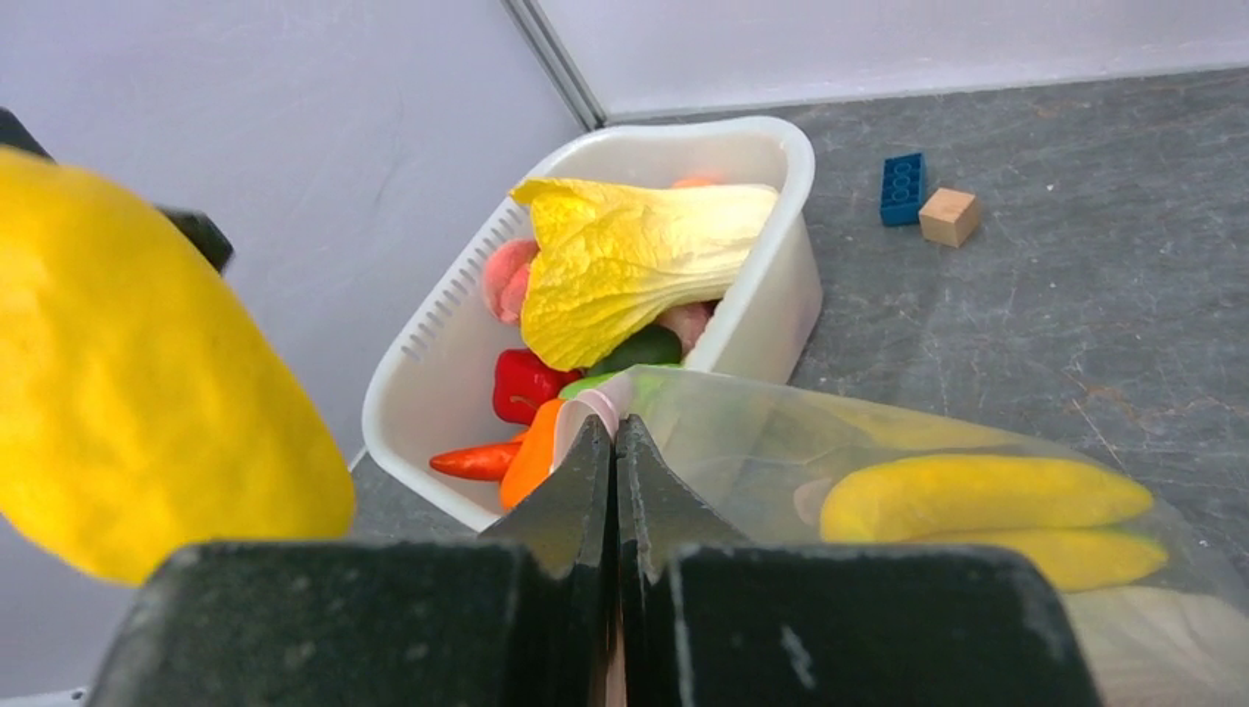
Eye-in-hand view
1. Relative to the wooden block located at (952,209), how far left/right, up/down and forward/back is the blue block located at (903,183), using the camera's directions? No need to be exact.
Left 13 mm / up 34 mm / forward 53 mm
2. Does the wooden block located at (952,209) come in narrower than 100 mm?
Yes
